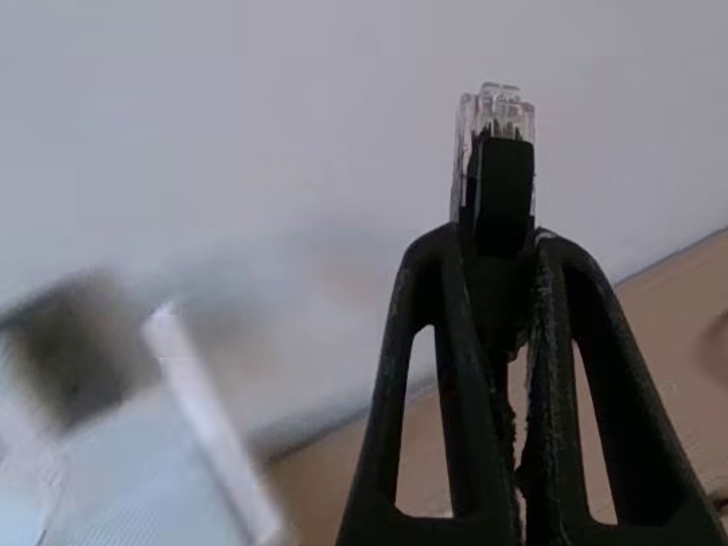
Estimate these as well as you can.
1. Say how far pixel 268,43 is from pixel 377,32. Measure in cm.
Around 6.2 centimetres.
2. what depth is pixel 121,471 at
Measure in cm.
Around 54.7 centimetres.
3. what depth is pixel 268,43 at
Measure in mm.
Around 469 millimetres.
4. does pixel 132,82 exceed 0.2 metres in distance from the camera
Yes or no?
Yes.
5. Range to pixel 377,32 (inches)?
Around 19.2 inches.
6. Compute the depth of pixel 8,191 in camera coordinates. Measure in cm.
Around 45.2 centimetres.
